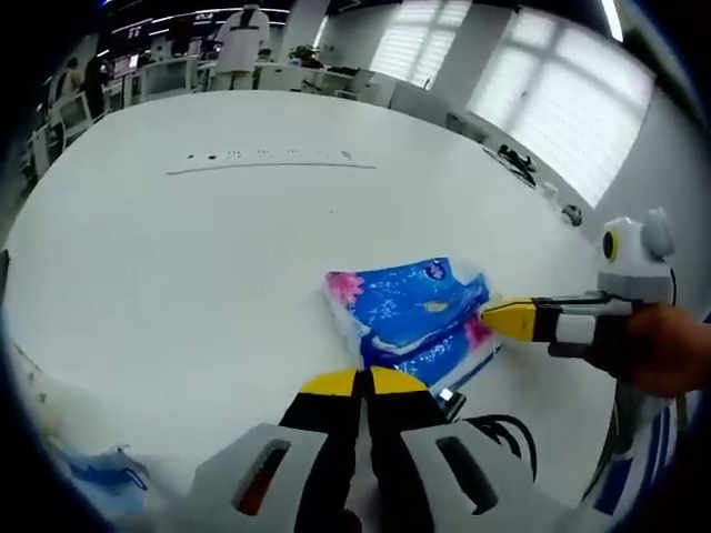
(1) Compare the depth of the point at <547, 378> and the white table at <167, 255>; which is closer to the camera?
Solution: the white table at <167, 255>
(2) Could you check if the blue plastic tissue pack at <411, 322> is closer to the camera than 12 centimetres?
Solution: no
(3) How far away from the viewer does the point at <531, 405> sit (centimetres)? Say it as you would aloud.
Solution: fifteen centimetres
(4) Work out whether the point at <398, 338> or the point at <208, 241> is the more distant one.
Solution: the point at <208, 241>
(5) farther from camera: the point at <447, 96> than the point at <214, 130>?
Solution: yes
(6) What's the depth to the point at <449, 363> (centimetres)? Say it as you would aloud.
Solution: fifteen centimetres
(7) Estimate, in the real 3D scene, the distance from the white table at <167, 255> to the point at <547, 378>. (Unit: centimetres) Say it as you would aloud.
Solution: thirty-eight centimetres
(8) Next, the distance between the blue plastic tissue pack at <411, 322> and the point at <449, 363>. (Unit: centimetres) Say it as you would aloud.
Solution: four centimetres
